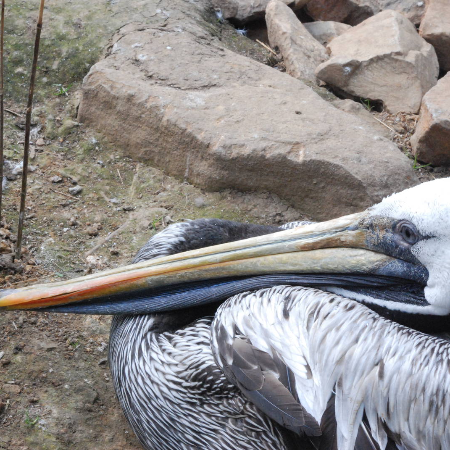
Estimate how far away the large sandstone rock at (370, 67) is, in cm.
309.0
